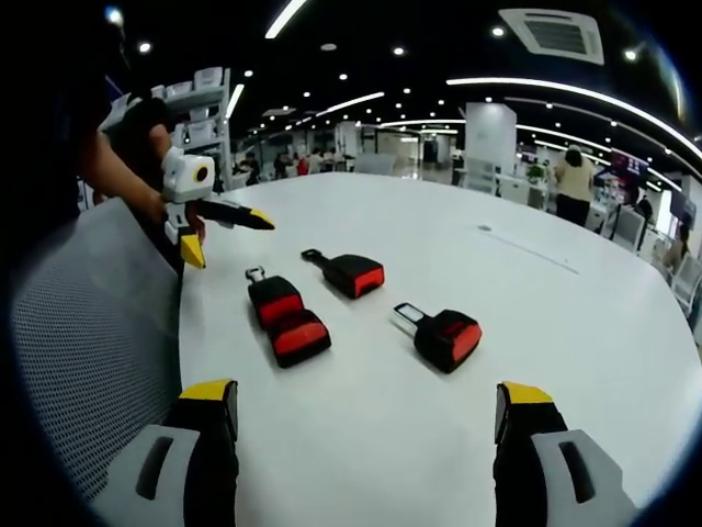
Depth estimate for pixel (279, 388), please. A rough figure will do.
0.17 metres
What's the range from the camera to pixel (486, 168)? A rough figure will do.
2.71 metres
If you stretched a string from pixel (414, 259) straight to pixel (256, 260), how long would it be? A rough figure will do.
0.27 metres
Tell me if pixel (465, 327) is nearer to the camera than 0.36 metres. Return a boolean.
true
What is the direct line distance between pixel (486, 168) and pixel (279, 388)? A rough figure will do.
3.52 metres
Would you say pixel (268, 155) or pixel (414, 259) is farther from the camera?
pixel (268, 155)
What depth does the camera see pixel (493, 123) at? A rough figure will do.
3.46 metres
